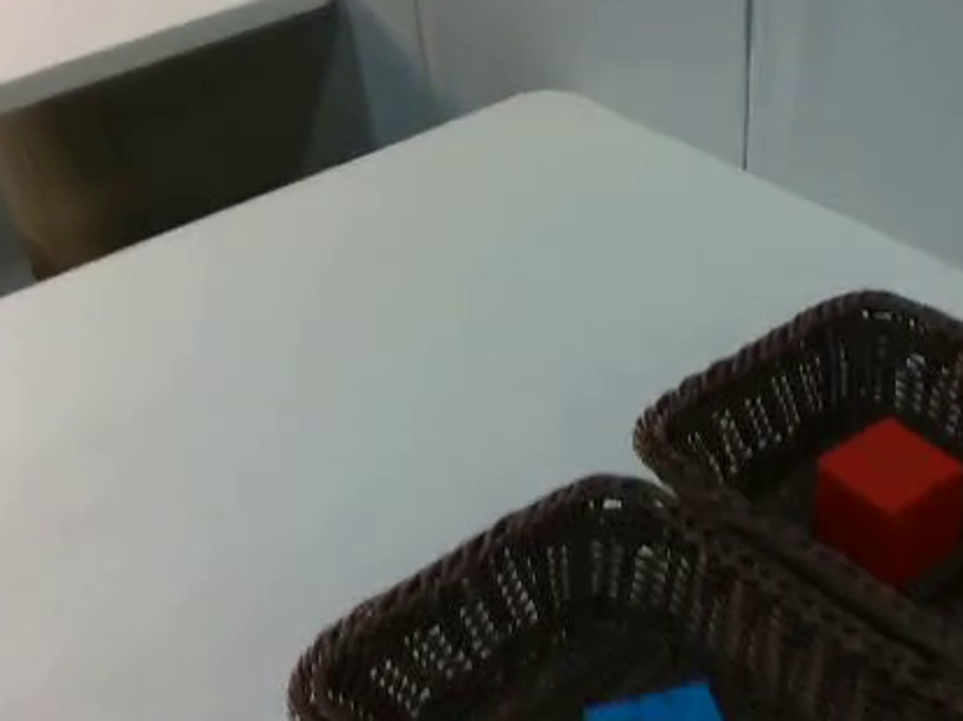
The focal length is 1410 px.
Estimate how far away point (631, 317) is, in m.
0.861
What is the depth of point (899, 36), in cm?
85.2
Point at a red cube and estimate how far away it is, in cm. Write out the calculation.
Pixel: (892, 489)
Endpoints: (824, 456), (955, 545)
Size in pixels = sqrt((955 - 824)^2 + (545 - 456)^2) = 158 px
Real size: about 7.5 cm
Distance from the camera = focal length * real size / size in pixels = 1410 * 7.5 / 158 = 66.9 cm
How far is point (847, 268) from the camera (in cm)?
89.7
